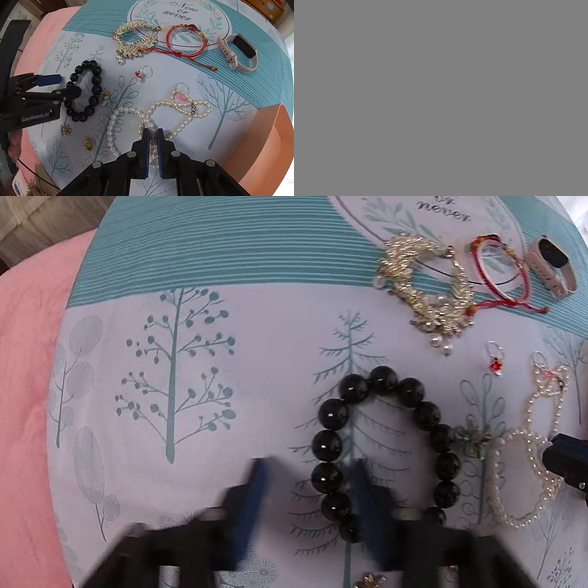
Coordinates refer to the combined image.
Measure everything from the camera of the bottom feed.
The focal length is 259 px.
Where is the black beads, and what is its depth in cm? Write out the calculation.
Location: (329, 446)
Edge pixels: (327, 430), (327, 462)
Apparent size = 462 - 430 = 32 px
Physical size ≈ 1.2 cm
Distance from the camera = focal length * physical size / apparent size = 259 * 1.2 / 32 = 9.7 cm
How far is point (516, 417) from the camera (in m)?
0.10
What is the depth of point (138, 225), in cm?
11.8
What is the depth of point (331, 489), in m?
0.09
